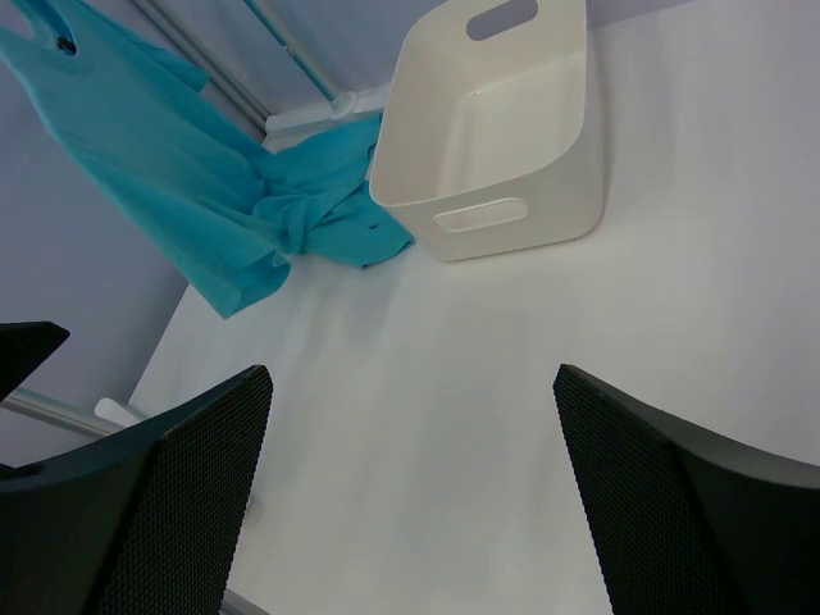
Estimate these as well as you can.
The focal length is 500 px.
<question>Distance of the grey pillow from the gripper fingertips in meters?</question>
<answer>no grey pillow in view</answer>
